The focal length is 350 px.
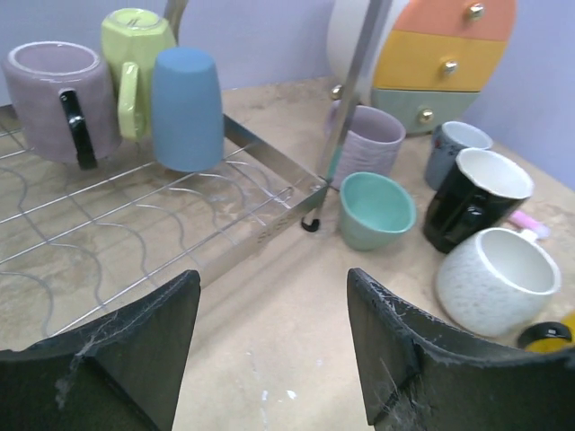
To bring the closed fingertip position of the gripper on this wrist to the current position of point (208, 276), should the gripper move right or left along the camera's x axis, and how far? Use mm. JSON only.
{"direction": "left", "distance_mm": 59}

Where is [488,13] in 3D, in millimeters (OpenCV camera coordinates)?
(273, -285, 480)

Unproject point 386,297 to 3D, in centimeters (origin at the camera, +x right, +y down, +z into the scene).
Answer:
(2.9, 2.4, 10.8)

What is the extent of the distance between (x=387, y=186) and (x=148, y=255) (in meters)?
0.276

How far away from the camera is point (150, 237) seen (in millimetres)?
363

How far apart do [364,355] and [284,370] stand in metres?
0.202

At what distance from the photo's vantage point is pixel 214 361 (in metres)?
0.290

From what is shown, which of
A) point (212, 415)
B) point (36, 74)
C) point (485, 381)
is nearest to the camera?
point (485, 381)

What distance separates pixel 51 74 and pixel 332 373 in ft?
1.149

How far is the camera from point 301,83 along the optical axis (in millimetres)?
690

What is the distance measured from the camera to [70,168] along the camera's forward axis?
40.8 cm

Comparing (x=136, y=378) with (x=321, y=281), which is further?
(x=321, y=281)

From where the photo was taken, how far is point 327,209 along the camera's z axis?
0.448 m

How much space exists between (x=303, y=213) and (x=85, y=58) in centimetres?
25.4

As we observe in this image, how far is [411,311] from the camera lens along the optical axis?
0.316ft

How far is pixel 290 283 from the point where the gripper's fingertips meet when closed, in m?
0.215

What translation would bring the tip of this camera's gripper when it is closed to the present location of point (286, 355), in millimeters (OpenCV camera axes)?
(3, 95, 158)

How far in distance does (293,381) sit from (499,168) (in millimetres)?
326

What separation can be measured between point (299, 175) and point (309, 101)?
31.9 centimetres

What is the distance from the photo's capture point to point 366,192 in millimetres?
423

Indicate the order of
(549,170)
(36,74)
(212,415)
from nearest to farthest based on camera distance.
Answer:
(212,415), (36,74), (549,170)

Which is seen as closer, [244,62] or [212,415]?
[212,415]

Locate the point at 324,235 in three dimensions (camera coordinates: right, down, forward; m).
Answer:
(0.039, 0.020, 0.414)

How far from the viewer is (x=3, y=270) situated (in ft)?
1.004

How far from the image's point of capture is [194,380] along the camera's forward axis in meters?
0.277

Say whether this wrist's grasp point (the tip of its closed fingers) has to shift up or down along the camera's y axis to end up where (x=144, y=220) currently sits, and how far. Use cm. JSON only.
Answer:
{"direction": "up", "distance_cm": 2.3}

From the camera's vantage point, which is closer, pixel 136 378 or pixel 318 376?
pixel 136 378
